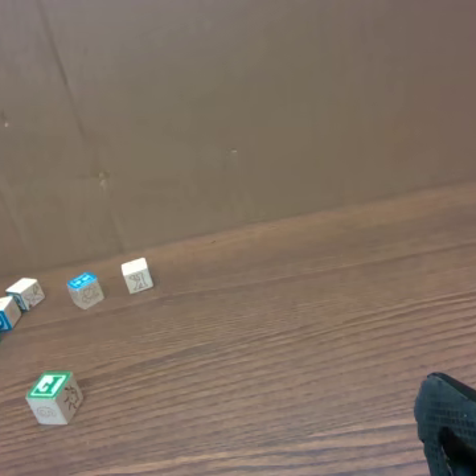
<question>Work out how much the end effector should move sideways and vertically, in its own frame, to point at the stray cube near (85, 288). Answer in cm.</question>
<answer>left: 15.3 cm, down: 19.8 cm</answer>
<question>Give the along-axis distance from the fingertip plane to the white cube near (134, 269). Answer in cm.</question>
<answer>38.2 cm</answer>
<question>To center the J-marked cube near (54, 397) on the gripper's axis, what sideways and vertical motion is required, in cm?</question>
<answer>left: 12.8 cm, down: 19.1 cm</answer>
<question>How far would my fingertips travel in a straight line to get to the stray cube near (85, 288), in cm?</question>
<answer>44.3 cm</answer>
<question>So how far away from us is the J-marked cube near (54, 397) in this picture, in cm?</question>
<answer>34.5 cm</answer>
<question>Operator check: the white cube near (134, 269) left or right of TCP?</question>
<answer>left</answer>
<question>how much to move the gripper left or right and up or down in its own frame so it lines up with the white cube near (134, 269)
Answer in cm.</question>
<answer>left: 9.6 cm, down: 17.9 cm</answer>
